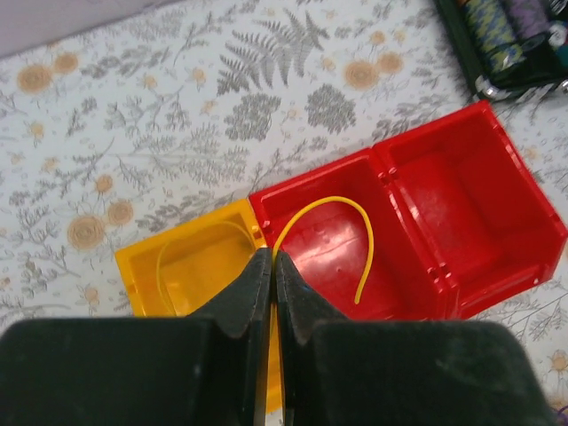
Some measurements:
Of the two, the surface at (301, 13) and the surface at (251, 232), which one is farther back?

The surface at (301, 13).

What's the camera depth reading for the surface at (98, 287) (centimetres)?

35.6 cm.

Give me the depth of the surface at (227, 216). I need it in centimetres.

29.5 cm.

What's the camera depth reading for the surface at (468, 270) (centimetres)?

36.3 cm.

